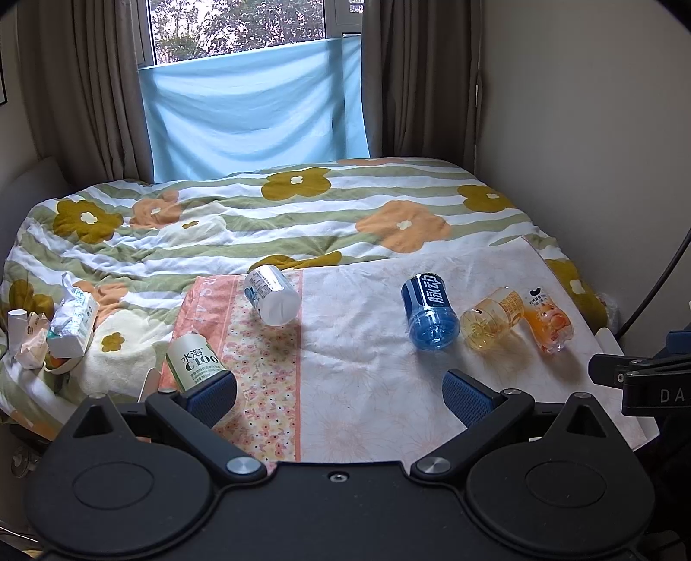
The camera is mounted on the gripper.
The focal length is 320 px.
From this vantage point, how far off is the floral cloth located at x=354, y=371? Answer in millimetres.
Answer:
~394 mm.
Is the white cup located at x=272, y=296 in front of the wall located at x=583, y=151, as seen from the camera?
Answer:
Yep.
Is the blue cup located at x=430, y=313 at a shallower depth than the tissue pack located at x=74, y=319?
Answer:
Yep.
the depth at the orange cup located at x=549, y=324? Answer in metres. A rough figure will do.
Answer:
~0.36 m.
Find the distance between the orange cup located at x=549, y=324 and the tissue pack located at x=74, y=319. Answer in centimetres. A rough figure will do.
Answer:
~94 cm.
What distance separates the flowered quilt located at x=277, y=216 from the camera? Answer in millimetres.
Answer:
~1028 mm.
